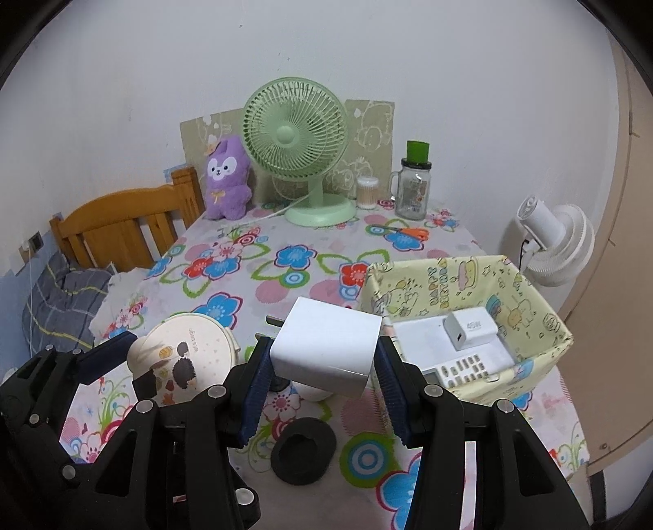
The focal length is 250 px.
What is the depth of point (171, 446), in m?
0.061
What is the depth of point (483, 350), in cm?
26.0
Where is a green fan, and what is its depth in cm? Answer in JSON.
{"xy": [293, 120], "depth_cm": 37.3}
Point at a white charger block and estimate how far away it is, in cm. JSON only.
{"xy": [325, 345], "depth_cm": 10.9}
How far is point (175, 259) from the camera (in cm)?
47.3
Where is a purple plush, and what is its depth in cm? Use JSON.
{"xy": [227, 194], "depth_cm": 56.9}
